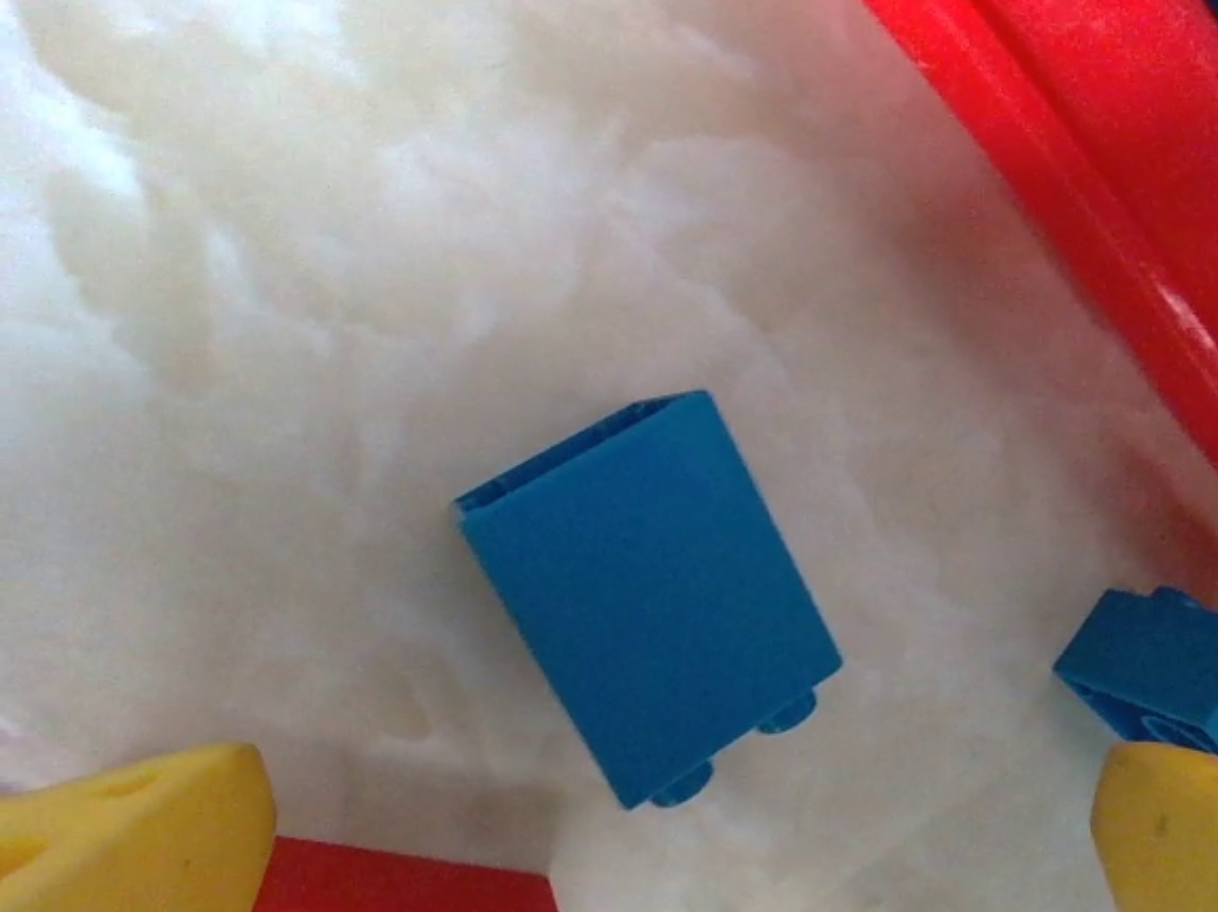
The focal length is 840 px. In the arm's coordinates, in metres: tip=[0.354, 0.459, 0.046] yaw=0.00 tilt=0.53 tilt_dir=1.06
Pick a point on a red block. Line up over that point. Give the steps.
Red block: at (336, 908)
Where the gripper would land: (678, 777)
Offset right in the image ≈ -0.039 m
Offset up in the image ≈ -0.018 m
Image right, in the arm's axes = (cos(yaw), sin(yaw)) = (cos(0.00), sin(0.00)) = (1.000, 0.000)
Image up, in the arm's axes = (-sin(yaw), cos(yaw)) = (0.000, 1.000)
Move = offset right × image right + offset up × image up = -0.039 × (1.000, 0.000) + (-0.018) × (0.000, 1.000) = (-0.039, -0.018) m
Goal = tip + move = (0.354, 0.459) + (-0.039, -0.018) = (0.315, 0.441) m
Length of the move = √((-0.039)² + (-0.018)²) = 0.043 m
Lined up before the move (within 0.02 m)? 0.043 ≥ 0.02, so no
